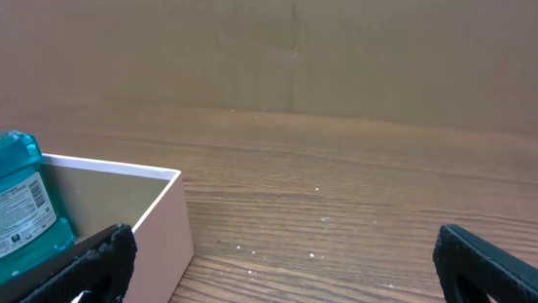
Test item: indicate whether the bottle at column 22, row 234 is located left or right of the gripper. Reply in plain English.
In this image, the bottle at column 22, row 234 sits on the gripper's left.

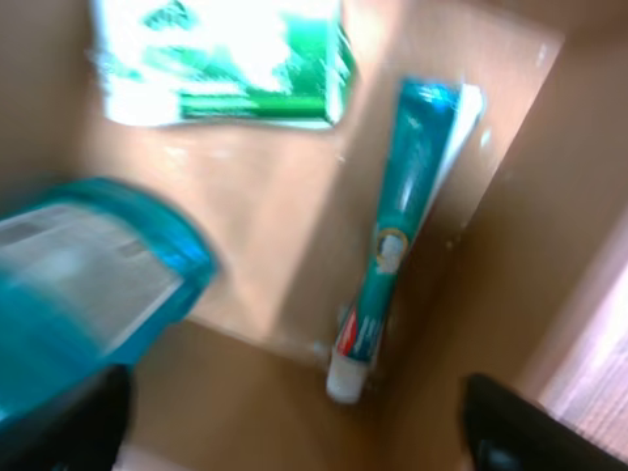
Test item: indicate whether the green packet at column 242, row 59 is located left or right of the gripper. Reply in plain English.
In this image, the green packet at column 242, row 59 sits on the gripper's left.

